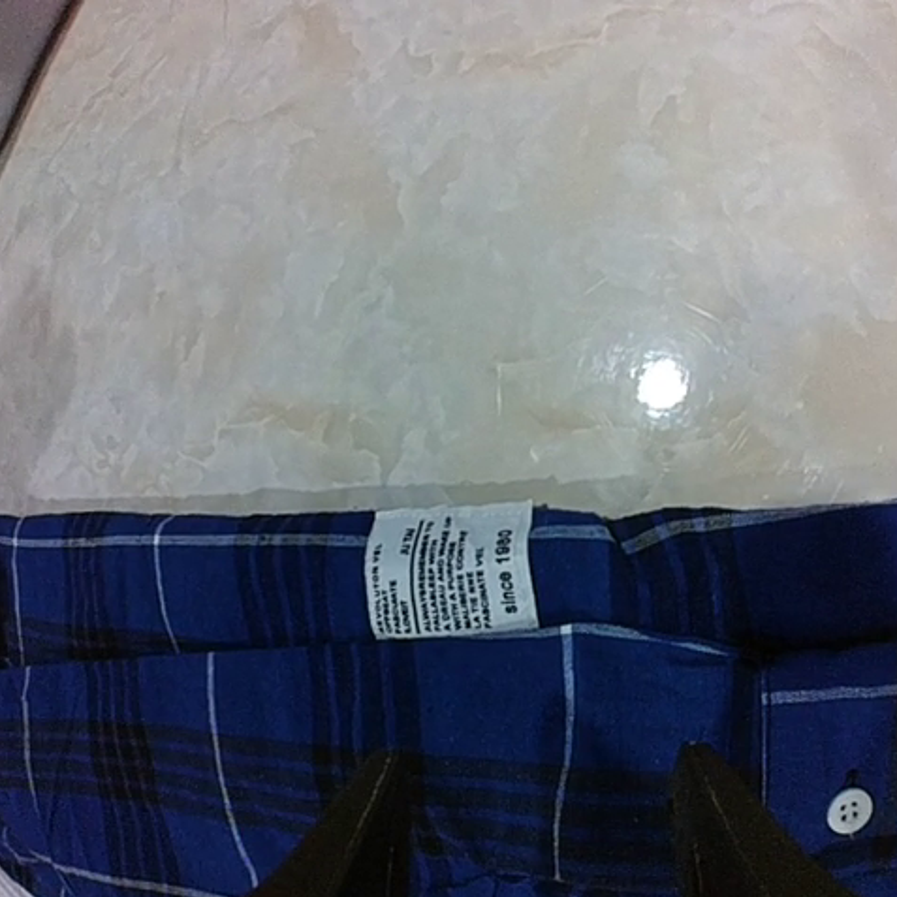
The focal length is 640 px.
In image coordinates where y increases downward, which object has the bigger y value: the white button at (850, 813) or the white label at (448, 568)?
=> the white button
If a finger tracing straight across the picture must touch the white button at (850, 813) before the white label at (448, 568), does it start from the left or right?
=> right
In this frame rotated by 180 degrees, is the white button at (850, 813) to the left or right of the white label at (448, 568)?
=> left
